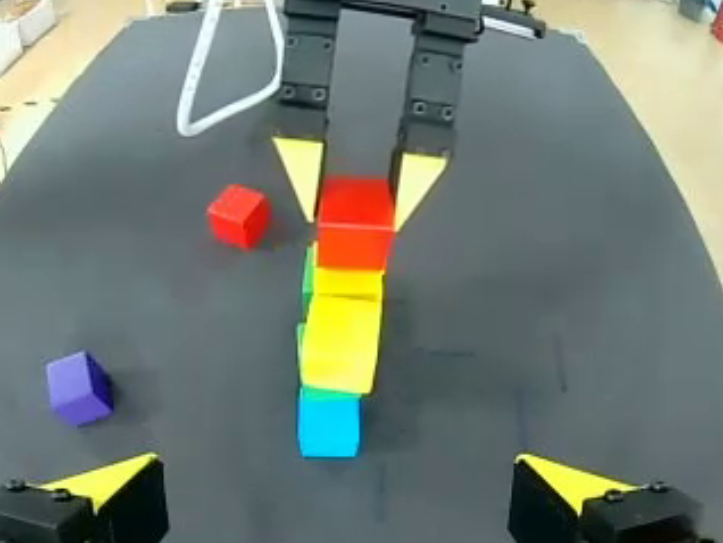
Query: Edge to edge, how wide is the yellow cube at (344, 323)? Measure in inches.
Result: About 1.2in
